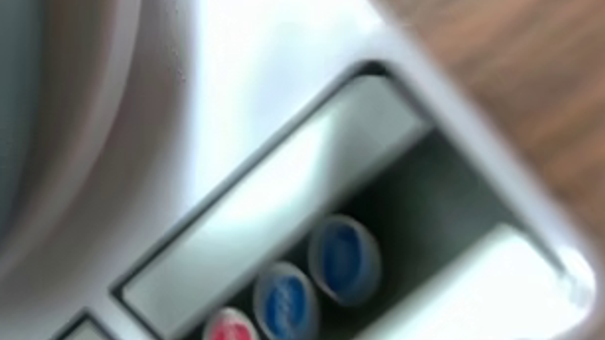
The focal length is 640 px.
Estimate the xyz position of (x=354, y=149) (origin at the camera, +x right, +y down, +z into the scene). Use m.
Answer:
(0.009, -0.004, 0.112)

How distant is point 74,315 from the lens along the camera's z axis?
12.4 centimetres

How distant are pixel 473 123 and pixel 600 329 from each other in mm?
52

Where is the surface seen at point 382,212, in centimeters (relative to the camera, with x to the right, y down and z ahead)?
(1.4, 0.8, 11.4)

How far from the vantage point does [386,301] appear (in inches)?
4.60

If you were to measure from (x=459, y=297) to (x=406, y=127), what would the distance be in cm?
3.2

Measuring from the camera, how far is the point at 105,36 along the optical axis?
11.1 centimetres

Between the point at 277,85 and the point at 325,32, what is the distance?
0.040 ft

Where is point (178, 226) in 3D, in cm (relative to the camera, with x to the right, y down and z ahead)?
(-2.3, 1.0, 11.8)

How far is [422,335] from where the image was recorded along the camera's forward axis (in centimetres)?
11.7

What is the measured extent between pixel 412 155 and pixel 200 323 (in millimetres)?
51

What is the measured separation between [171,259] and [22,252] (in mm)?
29

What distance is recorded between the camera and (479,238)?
113mm

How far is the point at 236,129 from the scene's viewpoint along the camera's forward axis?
11.4 cm

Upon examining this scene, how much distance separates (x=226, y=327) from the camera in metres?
0.12

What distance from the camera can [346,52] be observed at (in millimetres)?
110

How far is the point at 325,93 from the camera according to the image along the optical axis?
11.1 cm
